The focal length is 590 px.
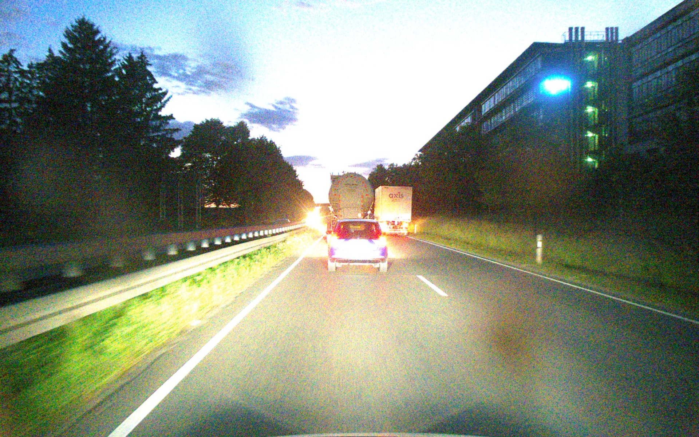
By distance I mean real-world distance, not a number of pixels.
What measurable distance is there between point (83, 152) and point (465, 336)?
52583mm

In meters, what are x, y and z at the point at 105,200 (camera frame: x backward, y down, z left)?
(-56.54, -1.35, 24.06)

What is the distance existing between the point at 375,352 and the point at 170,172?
66.9 m

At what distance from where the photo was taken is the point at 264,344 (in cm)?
701

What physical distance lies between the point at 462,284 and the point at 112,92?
165ft

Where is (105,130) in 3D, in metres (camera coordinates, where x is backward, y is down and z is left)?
(-53.05, -7.24, 22.58)

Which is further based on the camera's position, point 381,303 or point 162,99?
point 162,99

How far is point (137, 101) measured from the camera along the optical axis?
217 feet

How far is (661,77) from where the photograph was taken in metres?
52.7

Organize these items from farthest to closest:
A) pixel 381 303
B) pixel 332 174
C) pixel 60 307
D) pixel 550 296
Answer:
pixel 332 174
pixel 550 296
pixel 381 303
pixel 60 307

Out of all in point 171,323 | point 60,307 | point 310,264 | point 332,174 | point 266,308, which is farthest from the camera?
point 332,174

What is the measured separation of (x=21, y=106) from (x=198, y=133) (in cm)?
1965

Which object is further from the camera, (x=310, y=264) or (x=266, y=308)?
(x=310, y=264)

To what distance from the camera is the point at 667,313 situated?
986 cm

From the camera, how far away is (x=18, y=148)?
51973mm

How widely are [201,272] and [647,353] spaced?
7.96m

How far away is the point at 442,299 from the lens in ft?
36.3

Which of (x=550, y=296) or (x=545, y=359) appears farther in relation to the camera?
(x=550, y=296)

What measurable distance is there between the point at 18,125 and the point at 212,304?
2293 inches

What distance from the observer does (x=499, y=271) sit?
17.4m

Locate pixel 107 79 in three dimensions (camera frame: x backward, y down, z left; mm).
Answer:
(-53958, -11816, 22689)

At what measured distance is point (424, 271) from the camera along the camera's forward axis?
16.7 m

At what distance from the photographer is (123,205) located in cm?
6088
